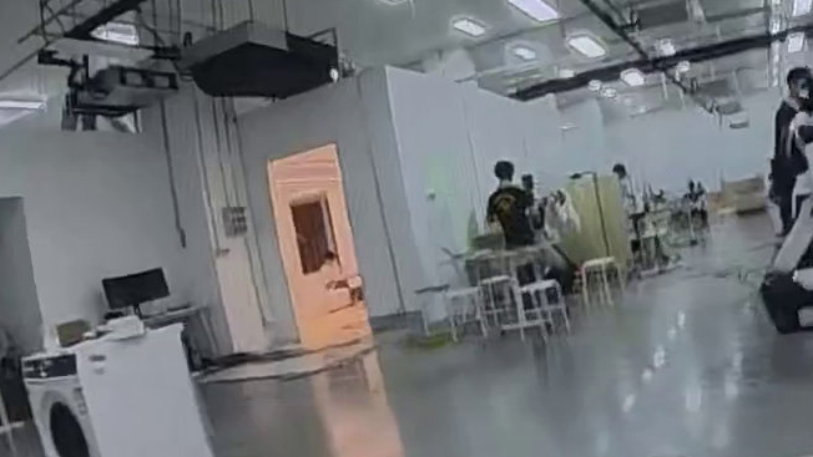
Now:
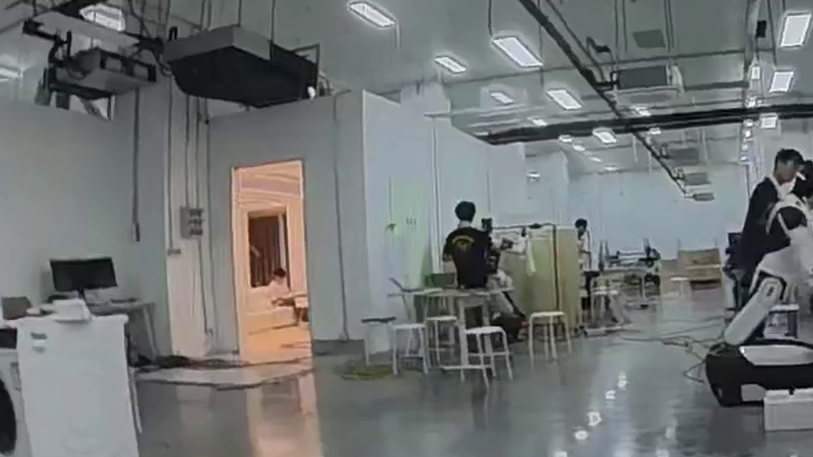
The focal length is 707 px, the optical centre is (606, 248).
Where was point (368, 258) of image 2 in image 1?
[413, 230]
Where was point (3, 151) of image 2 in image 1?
[37, 182]
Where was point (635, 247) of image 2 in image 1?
[678, 184]
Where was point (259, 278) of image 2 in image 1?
[310, 264]
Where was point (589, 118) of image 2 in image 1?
[614, 62]
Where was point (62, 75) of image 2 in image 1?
[84, 98]
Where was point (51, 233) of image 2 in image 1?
[98, 253]
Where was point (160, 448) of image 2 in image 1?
[233, 447]
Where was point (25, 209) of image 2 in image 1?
[68, 235]
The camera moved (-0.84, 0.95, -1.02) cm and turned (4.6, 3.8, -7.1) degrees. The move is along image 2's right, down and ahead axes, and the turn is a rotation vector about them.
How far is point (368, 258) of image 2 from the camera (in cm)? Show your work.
In image 1: (413, 230)
Lens distortion: too large to triangulate
Depth ≈ 746.0 cm
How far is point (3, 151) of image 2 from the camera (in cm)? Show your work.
In image 1: (37, 182)
Lens distortion: too large to triangulate
Depth ≈ 573.4 cm
